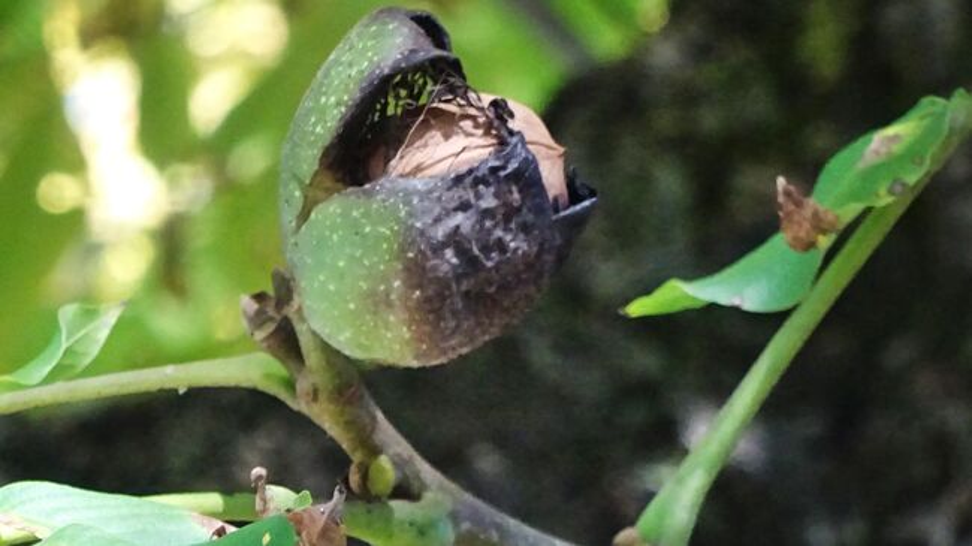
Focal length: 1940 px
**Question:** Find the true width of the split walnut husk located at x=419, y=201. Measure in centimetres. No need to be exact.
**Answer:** Around 5 centimetres across.

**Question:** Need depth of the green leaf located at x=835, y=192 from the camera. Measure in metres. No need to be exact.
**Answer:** 0.32 metres.

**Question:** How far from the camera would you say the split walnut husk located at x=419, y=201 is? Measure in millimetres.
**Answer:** 255 millimetres.

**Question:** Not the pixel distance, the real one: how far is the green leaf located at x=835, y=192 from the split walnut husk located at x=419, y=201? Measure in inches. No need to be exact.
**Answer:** 4 inches or so.

